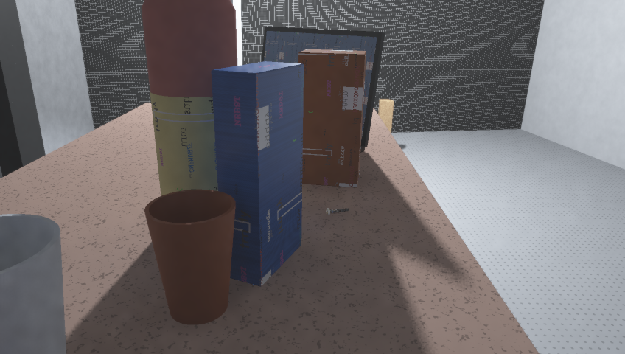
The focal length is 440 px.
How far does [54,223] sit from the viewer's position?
0.262 metres

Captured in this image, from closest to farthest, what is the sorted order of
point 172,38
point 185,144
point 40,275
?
1. point 40,275
2. point 172,38
3. point 185,144

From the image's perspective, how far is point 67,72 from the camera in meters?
2.520

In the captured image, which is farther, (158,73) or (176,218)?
(158,73)

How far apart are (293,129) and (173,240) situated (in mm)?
153

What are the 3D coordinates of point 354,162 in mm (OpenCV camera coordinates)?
(59, -20, 617)

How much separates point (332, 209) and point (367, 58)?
34.6cm

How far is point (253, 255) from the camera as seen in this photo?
386 millimetres

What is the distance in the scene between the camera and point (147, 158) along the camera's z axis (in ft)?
2.416

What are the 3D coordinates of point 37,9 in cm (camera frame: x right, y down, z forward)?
(-139.1, -84.9, 223.9)

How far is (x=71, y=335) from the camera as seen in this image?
1.085ft

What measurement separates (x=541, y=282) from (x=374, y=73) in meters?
1.498

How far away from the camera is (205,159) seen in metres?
0.436

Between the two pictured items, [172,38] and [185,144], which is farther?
[185,144]

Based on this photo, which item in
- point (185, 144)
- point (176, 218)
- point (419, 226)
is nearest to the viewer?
point (176, 218)

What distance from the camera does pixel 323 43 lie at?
33.24 inches

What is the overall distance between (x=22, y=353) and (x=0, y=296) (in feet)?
0.132

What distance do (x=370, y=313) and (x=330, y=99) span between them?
0.316 meters

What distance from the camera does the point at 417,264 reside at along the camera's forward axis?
437 mm

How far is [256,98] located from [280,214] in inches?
4.67

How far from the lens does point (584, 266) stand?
6.454 ft

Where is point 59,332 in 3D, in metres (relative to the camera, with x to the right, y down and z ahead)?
(-0.148, 0.091, 0.258)
